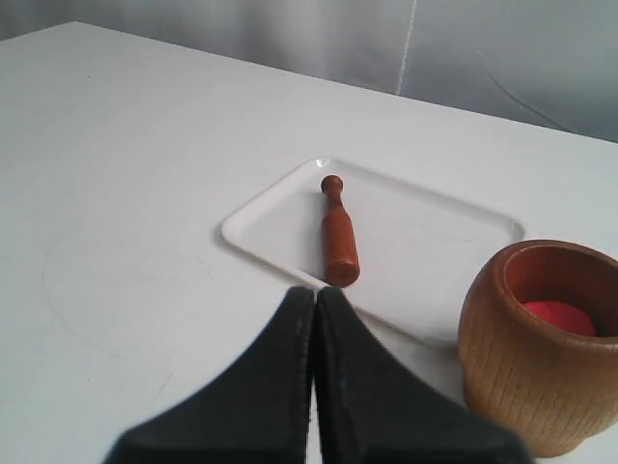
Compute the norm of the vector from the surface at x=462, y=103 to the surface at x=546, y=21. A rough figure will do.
17 cm.
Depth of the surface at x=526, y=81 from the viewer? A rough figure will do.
74 cm.
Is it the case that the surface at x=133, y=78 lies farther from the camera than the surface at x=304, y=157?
Yes.
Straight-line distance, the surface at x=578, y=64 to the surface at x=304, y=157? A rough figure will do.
42 cm.
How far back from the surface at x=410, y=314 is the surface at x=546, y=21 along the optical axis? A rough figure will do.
28 cm.
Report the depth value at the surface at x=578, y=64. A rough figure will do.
69 cm.
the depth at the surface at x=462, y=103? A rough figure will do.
81 cm.
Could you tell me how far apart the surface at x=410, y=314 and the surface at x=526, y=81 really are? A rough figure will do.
51 cm.
